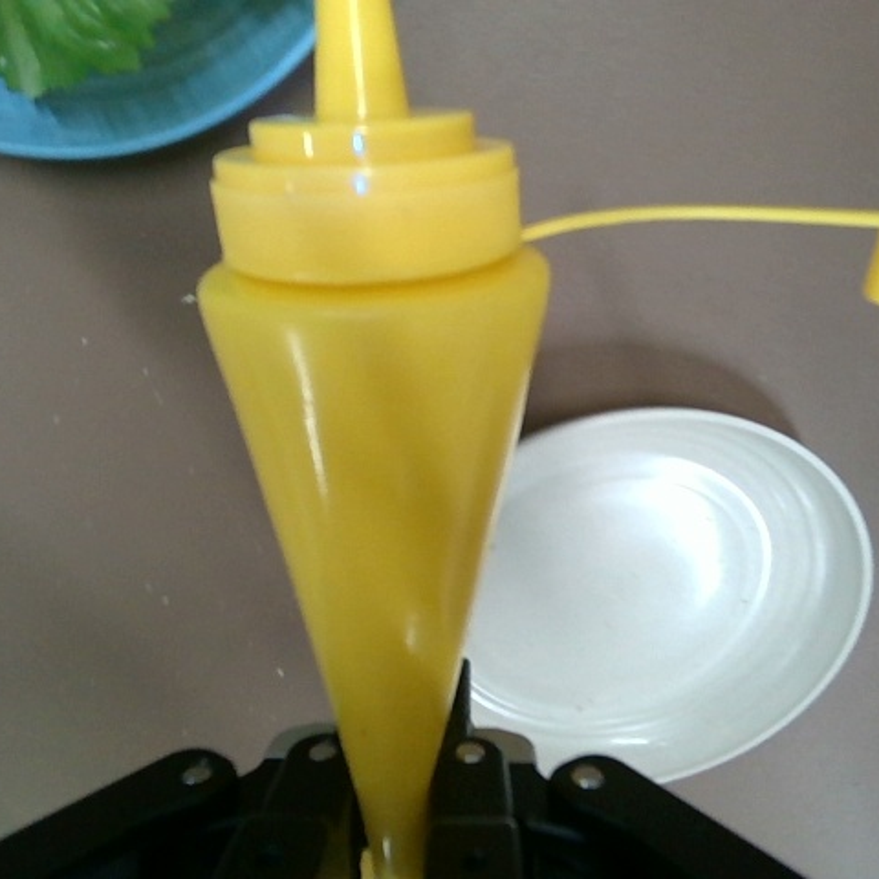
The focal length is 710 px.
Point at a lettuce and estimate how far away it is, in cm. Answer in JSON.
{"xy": [43, 44], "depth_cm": 16.5}
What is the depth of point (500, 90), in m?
0.212
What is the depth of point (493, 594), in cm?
29.4
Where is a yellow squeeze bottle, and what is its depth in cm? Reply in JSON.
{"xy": [372, 303], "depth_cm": 9.4}
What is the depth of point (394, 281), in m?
0.096
